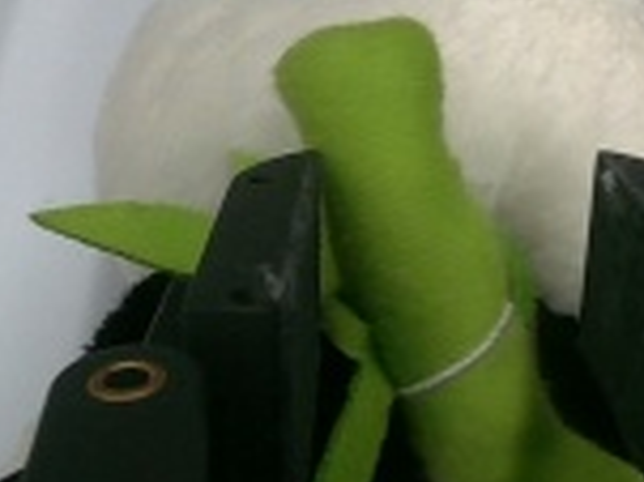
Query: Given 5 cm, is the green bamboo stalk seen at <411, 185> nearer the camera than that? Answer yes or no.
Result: No.
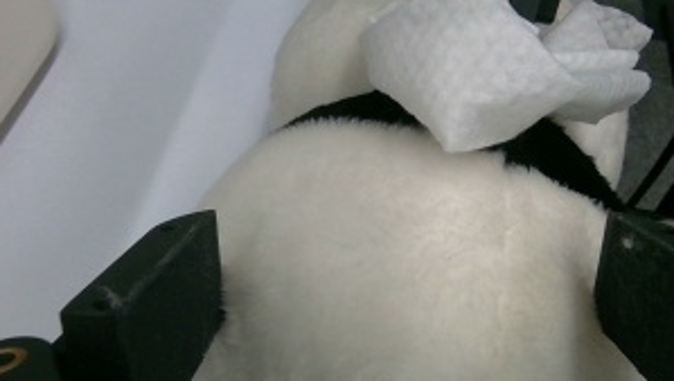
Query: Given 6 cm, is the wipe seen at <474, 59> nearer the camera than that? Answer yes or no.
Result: No.
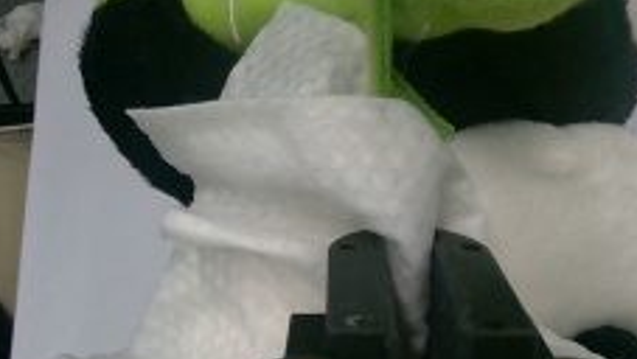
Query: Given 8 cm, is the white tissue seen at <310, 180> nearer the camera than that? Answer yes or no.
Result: No.
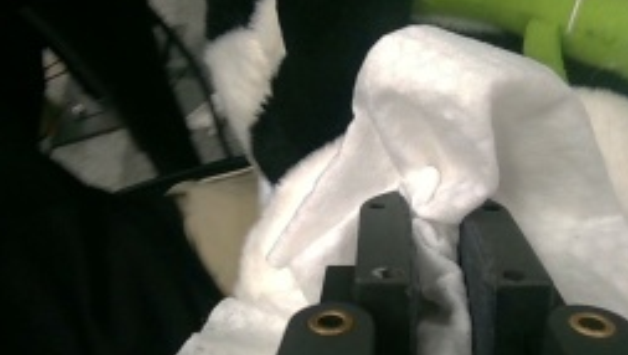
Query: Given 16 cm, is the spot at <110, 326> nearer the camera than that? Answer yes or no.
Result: No.
